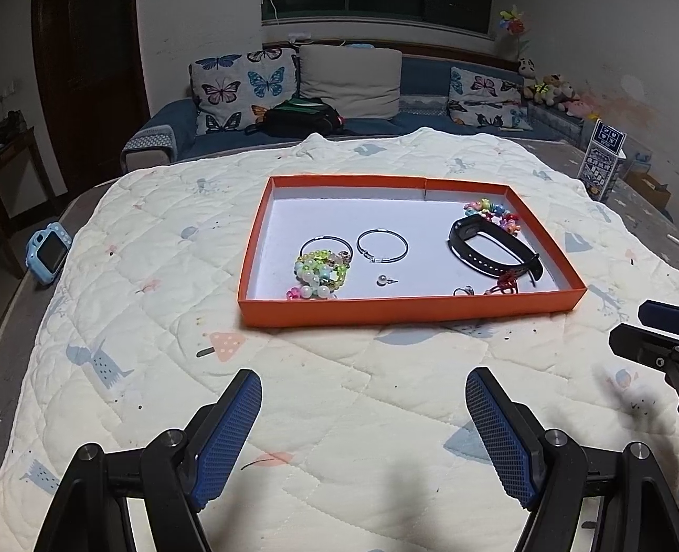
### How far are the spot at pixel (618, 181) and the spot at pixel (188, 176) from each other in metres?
0.894

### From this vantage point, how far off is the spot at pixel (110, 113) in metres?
1.574

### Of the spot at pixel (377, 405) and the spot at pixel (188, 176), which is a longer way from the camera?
spot at pixel (188, 176)

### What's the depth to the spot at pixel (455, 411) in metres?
0.190

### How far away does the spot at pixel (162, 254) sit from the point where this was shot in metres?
0.308

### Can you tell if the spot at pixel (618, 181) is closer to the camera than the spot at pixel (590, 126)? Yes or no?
Yes

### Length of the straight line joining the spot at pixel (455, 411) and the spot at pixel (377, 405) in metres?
0.053

